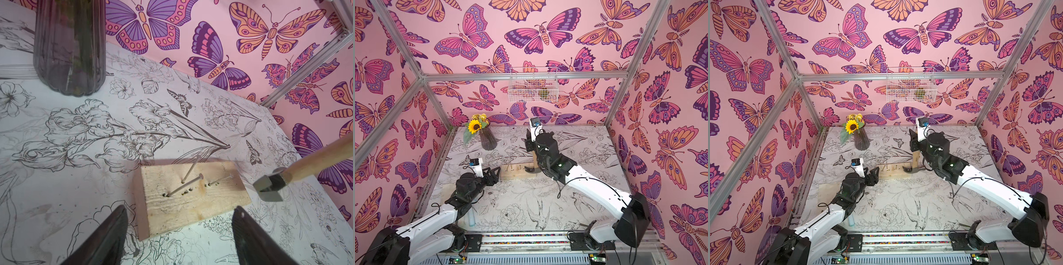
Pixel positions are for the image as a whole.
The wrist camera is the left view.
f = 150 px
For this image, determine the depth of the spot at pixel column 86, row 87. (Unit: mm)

It's roughly 262 mm from the lens.

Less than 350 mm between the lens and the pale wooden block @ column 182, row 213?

yes

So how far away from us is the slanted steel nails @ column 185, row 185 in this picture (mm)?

Somewhere near 221 mm.

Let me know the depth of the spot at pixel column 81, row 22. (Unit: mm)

Looks like 194 mm.

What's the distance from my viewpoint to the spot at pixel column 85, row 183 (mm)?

The depth is 201 mm.

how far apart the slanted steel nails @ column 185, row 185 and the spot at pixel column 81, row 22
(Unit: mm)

My estimate is 249 mm.

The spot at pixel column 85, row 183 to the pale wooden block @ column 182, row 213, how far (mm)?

roughly 133 mm

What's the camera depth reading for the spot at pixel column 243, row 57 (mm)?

It's roughly 575 mm from the lens.

